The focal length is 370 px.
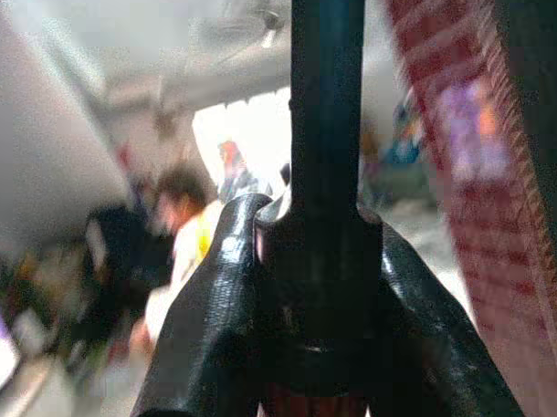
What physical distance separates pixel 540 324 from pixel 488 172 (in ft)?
0.751

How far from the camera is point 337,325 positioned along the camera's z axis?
0.063 meters

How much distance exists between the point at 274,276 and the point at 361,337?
0.061 feet

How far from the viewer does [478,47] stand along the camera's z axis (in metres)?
0.461

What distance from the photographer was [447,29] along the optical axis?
48.7 centimetres

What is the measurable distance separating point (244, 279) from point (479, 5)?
515 millimetres

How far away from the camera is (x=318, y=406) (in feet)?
0.225

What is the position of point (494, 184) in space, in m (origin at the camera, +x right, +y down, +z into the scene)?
(0.296, -0.033, 0.511)

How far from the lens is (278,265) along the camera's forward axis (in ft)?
0.207

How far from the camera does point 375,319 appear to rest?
65mm

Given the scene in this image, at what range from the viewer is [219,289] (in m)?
0.061

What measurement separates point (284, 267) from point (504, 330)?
68.0cm

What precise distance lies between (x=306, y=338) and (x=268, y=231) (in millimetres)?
20

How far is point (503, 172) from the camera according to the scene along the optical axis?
1.600ft

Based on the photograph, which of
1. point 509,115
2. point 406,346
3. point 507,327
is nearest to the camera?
point 406,346

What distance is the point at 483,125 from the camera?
0.491 meters

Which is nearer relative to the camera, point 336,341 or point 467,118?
point 336,341

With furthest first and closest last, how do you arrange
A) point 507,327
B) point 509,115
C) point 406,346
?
point 507,327, point 509,115, point 406,346

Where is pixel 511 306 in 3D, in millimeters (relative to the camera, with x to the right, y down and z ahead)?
(354, 148, 566)

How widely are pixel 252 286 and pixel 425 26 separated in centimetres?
56.5

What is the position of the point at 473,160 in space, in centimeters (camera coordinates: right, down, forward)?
(27.7, -6.9, 52.9)

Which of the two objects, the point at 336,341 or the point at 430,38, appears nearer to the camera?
the point at 336,341

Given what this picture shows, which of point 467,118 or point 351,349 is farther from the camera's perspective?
point 467,118
